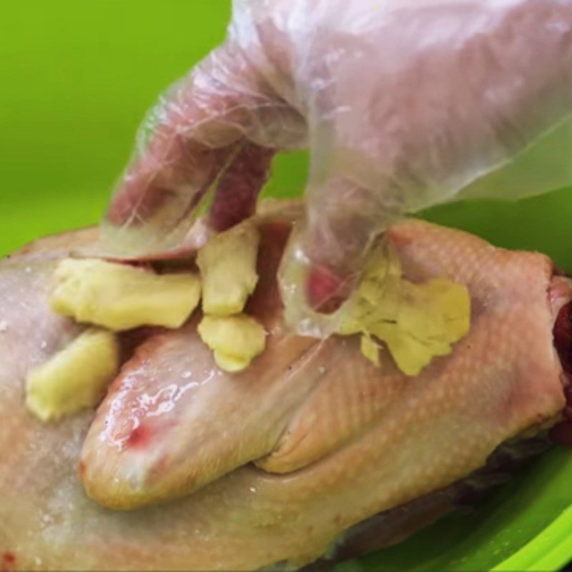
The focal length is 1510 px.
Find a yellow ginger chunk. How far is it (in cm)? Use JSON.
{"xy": [122, 295], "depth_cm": 54.7}
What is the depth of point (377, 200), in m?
0.473
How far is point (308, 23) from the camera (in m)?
0.471
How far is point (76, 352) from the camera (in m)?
0.543
